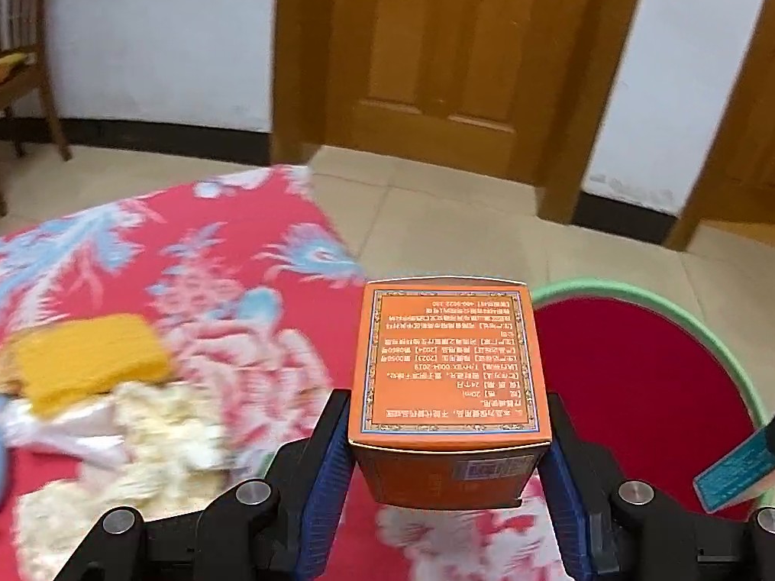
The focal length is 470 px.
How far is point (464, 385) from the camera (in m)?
0.105
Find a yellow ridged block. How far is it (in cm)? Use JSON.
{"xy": [68, 363], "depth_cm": 17.1}
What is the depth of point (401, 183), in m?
1.498
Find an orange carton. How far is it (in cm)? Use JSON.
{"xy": [450, 414], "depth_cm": 9.9}
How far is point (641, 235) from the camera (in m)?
1.466
